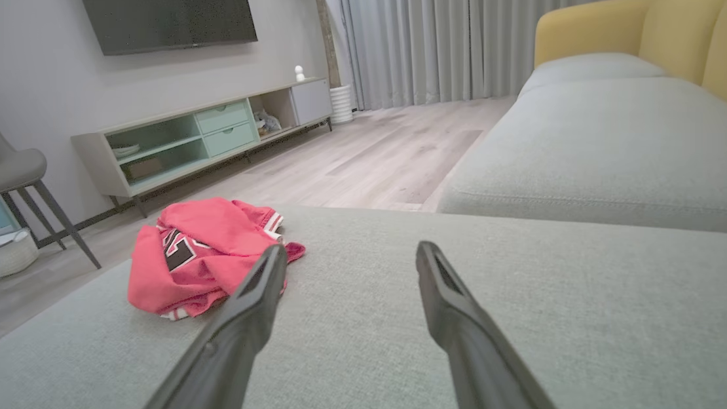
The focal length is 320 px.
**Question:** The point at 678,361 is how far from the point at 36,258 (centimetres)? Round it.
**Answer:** around 233 cm

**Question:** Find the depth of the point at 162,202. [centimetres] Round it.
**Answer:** around 198 cm

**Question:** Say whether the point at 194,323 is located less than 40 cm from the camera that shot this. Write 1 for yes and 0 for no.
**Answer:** 1

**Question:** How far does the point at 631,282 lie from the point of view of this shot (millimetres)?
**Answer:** around 250 mm

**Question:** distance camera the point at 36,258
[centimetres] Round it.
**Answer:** around 153 cm

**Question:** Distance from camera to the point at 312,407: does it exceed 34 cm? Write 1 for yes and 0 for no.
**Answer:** 0

